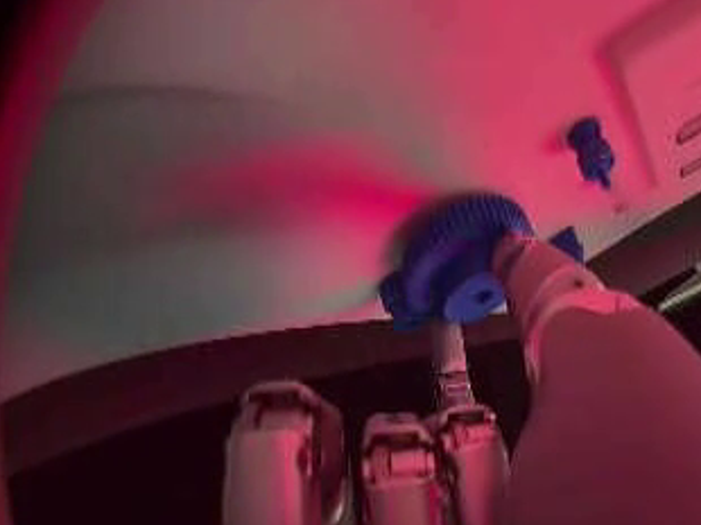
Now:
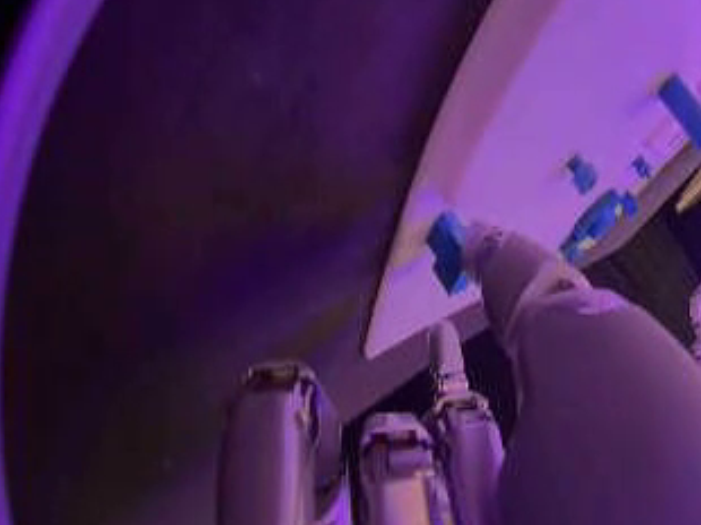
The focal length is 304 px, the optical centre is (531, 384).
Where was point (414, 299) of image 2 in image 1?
out of view
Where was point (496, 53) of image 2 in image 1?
out of view
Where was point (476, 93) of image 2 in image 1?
out of view
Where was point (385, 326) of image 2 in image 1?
out of view
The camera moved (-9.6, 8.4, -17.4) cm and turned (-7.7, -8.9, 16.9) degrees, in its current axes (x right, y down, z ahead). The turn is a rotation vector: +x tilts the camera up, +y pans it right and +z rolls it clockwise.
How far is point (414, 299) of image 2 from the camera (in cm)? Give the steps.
Match in image 1: out of view, so can't triangulate
Depth by eye ≈ 17.1 cm
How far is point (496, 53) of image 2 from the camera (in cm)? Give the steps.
Match in image 1: out of view, so can't triangulate
Depth by eye ≈ 7.0 cm
